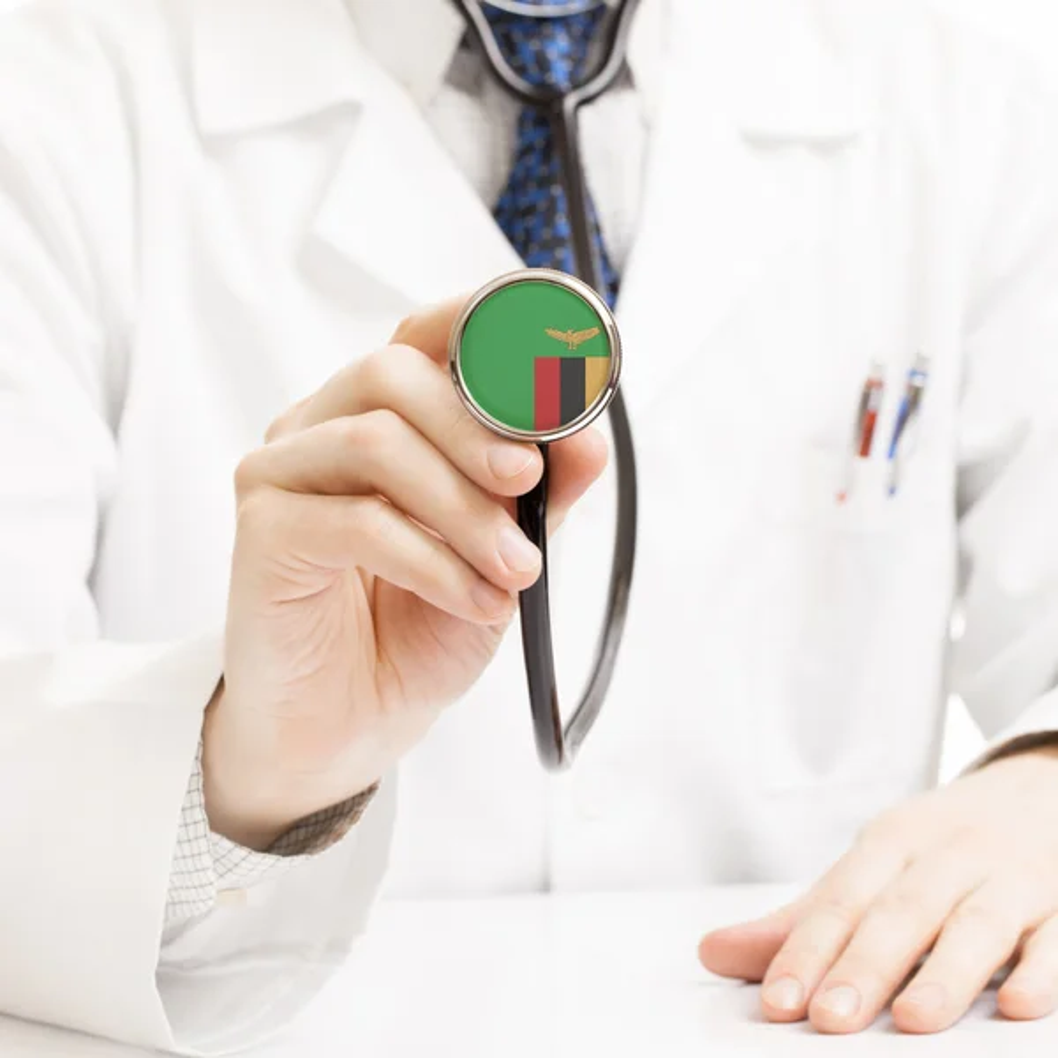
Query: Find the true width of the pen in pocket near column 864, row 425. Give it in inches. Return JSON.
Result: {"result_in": 0.4}
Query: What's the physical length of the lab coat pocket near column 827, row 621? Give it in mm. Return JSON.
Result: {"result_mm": 166}
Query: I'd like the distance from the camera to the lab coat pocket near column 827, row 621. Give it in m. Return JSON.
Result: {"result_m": 0.973}
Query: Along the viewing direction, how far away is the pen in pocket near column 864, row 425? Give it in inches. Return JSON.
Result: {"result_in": 37.7}
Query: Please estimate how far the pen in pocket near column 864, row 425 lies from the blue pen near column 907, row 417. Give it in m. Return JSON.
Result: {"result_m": 0.021}
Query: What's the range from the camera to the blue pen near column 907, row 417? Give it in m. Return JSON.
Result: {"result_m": 0.958}
